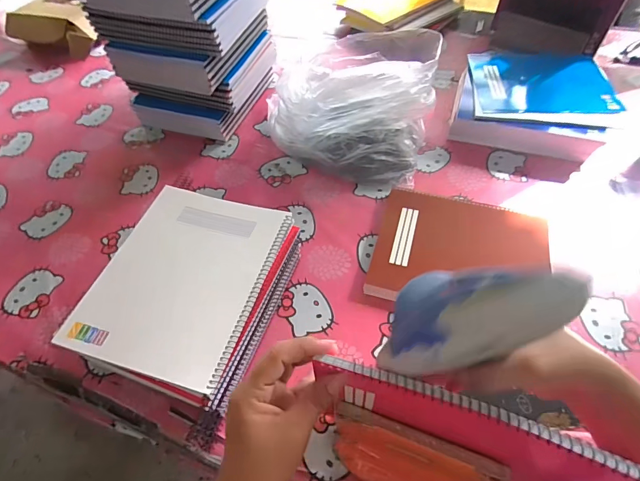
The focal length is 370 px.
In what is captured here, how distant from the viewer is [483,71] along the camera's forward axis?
2.523 feet

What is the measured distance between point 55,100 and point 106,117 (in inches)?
6.18

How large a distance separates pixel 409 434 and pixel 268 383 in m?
0.159

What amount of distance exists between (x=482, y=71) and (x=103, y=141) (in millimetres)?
805

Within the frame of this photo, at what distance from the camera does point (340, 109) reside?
0.629 meters

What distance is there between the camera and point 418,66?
0.628m

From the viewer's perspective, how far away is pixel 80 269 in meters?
0.599

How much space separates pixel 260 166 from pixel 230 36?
0.736 ft

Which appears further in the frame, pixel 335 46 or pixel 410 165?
pixel 335 46

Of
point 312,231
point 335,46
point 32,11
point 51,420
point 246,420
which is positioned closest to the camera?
point 246,420

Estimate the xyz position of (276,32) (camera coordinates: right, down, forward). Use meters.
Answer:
(-0.119, -0.566, 1.018)

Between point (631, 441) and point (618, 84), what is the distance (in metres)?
0.905

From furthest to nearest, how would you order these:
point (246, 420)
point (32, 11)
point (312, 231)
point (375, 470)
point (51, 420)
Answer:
point (51, 420)
point (32, 11)
point (312, 231)
point (375, 470)
point (246, 420)

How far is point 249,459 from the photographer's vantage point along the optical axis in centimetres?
25.9

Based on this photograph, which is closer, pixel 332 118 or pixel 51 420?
pixel 332 118

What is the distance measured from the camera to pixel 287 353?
275mm

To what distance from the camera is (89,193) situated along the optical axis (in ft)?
2.300

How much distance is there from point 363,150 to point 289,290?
0.286 metres

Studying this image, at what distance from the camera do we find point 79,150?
778 millimetres

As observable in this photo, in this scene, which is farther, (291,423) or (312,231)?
(312,231)

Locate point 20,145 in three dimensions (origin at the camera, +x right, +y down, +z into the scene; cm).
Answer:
(-63.3, -20.0, 79.1)

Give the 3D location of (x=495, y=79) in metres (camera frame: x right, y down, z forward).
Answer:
(0.350, -0.321, 0.749)

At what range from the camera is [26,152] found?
2.544 feet
